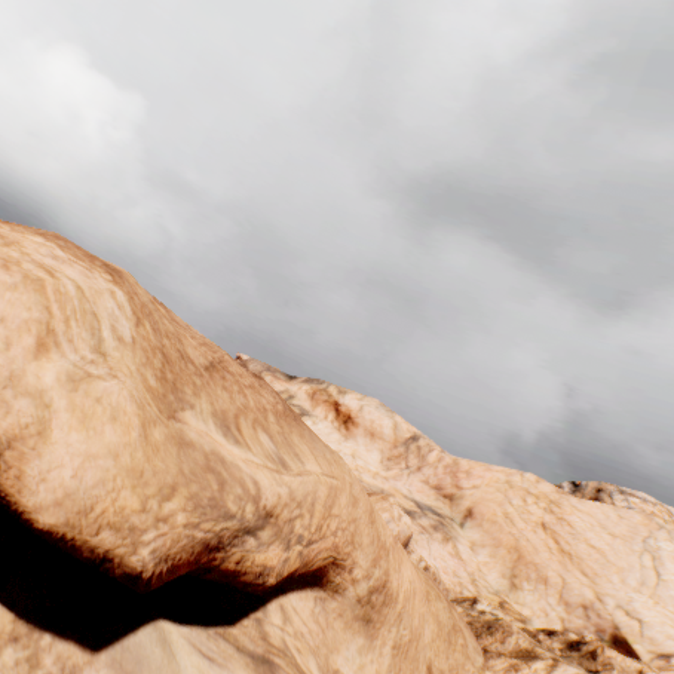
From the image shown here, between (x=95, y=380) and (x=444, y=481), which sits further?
(x=444, y=481)

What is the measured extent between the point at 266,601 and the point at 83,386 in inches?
167

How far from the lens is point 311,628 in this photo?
696 centimetres

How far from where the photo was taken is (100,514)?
13.4 ft

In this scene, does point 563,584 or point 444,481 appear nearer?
point 563,584

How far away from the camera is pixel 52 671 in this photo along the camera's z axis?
14.0 feet

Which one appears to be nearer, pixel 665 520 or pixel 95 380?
pixel 95 380

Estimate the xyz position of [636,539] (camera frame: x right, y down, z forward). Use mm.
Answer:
(13548, 9337, 22932)

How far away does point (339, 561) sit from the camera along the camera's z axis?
24.5 feet

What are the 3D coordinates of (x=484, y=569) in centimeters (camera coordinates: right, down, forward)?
(670, 1079, 2251)

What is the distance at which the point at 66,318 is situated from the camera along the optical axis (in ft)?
15.3

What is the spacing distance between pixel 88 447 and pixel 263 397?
3811 mm

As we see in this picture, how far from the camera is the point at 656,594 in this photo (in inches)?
808

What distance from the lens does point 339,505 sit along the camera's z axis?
7409 millimetres

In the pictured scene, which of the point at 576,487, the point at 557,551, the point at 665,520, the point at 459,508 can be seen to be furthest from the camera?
the point at 576,487

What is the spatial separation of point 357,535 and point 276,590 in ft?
5.26

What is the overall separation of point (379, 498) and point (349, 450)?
53.2ft

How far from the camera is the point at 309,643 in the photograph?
679cm

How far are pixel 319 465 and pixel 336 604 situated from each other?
236 cm

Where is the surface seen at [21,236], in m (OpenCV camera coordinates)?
(-3.63, -1.14, 5.17)

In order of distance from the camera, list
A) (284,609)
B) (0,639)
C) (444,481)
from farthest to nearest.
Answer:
(444,481), (284,609), (0,639)

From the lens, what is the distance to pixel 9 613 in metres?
4.24

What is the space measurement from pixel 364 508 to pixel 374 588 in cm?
130
